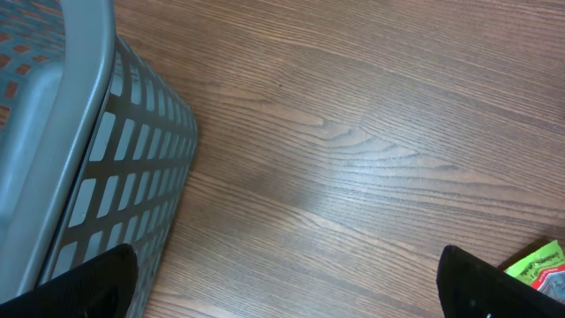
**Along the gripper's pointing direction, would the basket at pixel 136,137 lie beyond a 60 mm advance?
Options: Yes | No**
Yes

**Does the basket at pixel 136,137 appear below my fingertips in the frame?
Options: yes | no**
no

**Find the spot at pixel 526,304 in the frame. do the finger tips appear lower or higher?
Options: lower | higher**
higher

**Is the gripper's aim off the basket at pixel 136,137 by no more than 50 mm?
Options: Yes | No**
No

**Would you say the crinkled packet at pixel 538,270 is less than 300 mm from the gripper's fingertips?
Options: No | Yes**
No

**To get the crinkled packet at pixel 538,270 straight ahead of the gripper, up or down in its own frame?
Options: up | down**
down

